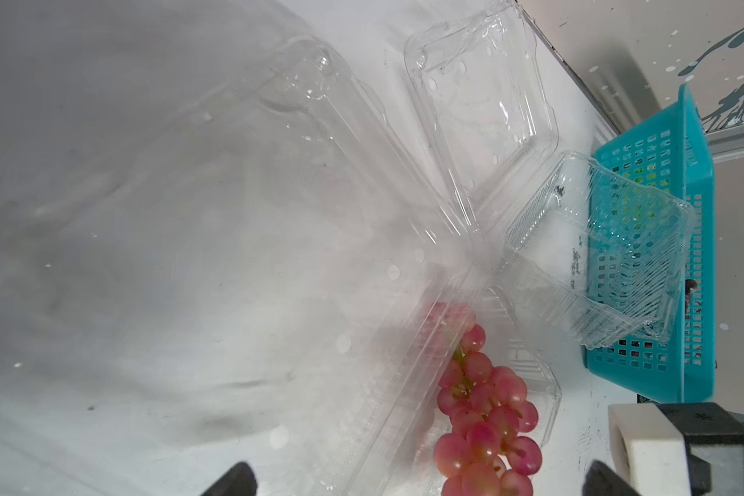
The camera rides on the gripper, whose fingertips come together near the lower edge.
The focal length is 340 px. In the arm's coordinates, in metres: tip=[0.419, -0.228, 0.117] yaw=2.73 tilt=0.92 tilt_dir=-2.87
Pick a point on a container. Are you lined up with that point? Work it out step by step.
Container: at (524, 189)
Going straight down, the gripper lands at: (272, 406)
Gap right in the image ≈ 0.239 m
Gap up in the image ≈ 0.152 m
Image right, in the arm's axes = (cos(yaw), sin(yaw)) = (cos(2.73), sin(2.73)) = (-0.916, 0.400)
Image up, in the arm's axes = (-sin(yaw), cos(yaw)) = (-0.400, -0.916)
Move = gap right × image right + gap up × image up = 0.239 × (-0.916, 0.400) + 0.152 × (-0.400, -0.916) = (-0.280, -0.044) m
Target = tip + move = (0.419, -0.228) + (-0.280, -0.044) = (0.139, -0.272) m
Length of the move = √((-0.280)² + (-0.044)²) = 0.283 m
Lined up (within 0.02 m)? 0.283 ≥ 0.02, so no
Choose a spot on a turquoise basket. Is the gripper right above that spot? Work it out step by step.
Turquoise basket: at (660, 154)
Going straight down, the gripper lands at: (272, 406)
Gap right in the image ≈ 0.386 m
Gap up in the image ≈ 0.203 m
Image right, in the arm's axes = (cos(yaw), sin(yaw)) = (cos(2.73), sin(2.73)) = (-0.916, 0.400)
Image up, in the arm's axes = (-sin(yaw), cos(yaw)) = (-0.400, -0.916)
Move = gap right × image right + gap up × image up = 0.386 × (-0.916, 0.400) + 0.203 × (-0.400, -0.916) = (-0.435, -0.032) m
Target = tip + move = (0.419, -0.228) + (-0.435, -0.032) = (-0.016, -0.260) m
Length of the move = √((-0.435)² + (-0.032)²) = 0.436 m
Lined up (within 0.02 m)? 0.436 ≥ 0.02, so no
